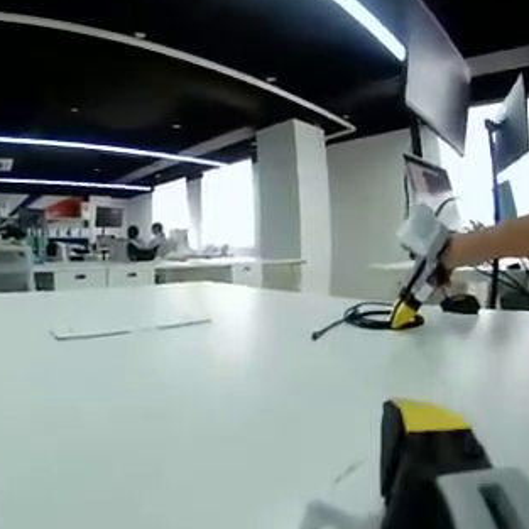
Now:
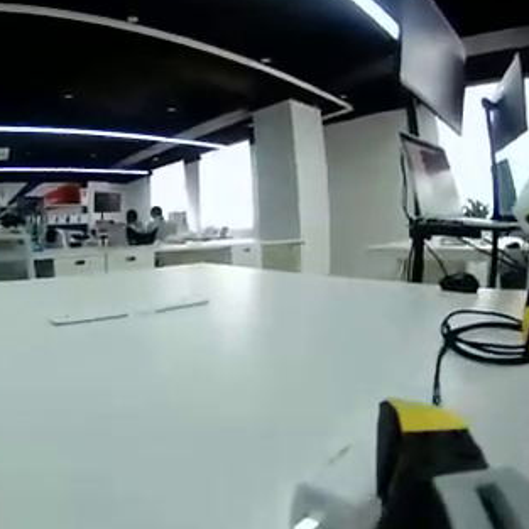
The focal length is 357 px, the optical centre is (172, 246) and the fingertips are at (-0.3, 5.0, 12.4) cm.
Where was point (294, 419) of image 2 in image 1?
[299, 439]
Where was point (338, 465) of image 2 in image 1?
[345, 482]
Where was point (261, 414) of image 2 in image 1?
[266, 433]
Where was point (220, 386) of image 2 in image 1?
[225, 404]
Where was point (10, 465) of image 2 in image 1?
[9, 472]
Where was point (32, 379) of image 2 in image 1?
[34, 392]
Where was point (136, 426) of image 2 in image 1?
[141, 443]
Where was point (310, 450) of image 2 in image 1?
[315, 469]
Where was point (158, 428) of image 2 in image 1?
[163, 445]
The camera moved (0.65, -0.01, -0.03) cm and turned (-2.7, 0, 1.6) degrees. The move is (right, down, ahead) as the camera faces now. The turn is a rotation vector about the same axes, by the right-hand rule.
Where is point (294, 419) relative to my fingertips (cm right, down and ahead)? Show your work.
Match in image 1: (299, 439)
Lens distortion: too large to triangulate
Depth ≈ 22.9 cm
Right of the camera ≈ 9.0 cm
Down from the camera ≈ 12.8 cm
From the fingertips = (right, down, depth) − fingertips = (9.0, 12.8, 22.9) − (-0.3, 5.0, 12.4) = (9.3, 7.8, 10.5) cm
Between the fingers? no
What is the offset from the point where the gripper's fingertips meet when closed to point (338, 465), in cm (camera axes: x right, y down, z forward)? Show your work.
Match in image 1: (345, 482)
Lens distortion: too large to triangulate
Depth ≈ 12.3 cm
Right of the camera ≈ 7.3 cm
Down from the camera ≈ 9.7 cm
From the fingertips = (right, down, depth) − fingertips = (7.3, 9.7, 12.3) − (-0.3, 5.0, 12.4) = (7.6, 4.7, -0.1) cm
Between the fingers? no
